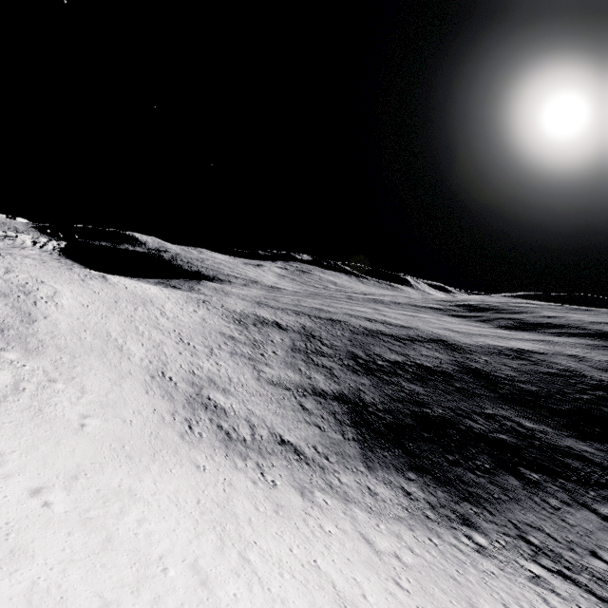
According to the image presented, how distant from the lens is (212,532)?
16984mm

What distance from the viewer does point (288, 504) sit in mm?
23062

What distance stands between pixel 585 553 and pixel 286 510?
23356mm

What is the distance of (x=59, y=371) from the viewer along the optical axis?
85.0 feet

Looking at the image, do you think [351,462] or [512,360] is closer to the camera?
[351,462]

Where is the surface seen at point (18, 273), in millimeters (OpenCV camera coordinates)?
(-35655, -3856, 37969)

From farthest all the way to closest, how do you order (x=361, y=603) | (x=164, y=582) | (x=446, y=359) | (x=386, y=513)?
1. (x=446, y=359)
2. (x=386, y=513)
3. (x=361, y=603)
4. (x=164, y=582)

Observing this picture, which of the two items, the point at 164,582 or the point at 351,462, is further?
the point at 351,462

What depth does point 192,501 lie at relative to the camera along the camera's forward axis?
19.3 m

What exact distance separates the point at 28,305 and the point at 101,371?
1220 cm

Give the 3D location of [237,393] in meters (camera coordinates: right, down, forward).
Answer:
(-8.03, 10.92, 36.97)

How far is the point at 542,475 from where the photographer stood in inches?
1267

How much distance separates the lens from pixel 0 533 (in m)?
11.3

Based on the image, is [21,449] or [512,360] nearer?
[21,449]

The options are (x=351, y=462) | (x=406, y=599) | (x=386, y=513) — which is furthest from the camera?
(x=351, y=462)

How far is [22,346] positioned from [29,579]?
75.5 ft

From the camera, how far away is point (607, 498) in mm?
29234

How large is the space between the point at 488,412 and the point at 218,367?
3945 cm

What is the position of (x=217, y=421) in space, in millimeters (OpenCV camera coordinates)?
(-8743, 11801, 30578)

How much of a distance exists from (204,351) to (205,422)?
16.5 meters

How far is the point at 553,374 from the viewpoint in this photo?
58.1m

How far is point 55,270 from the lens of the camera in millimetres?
45969

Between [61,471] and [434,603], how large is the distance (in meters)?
21.8
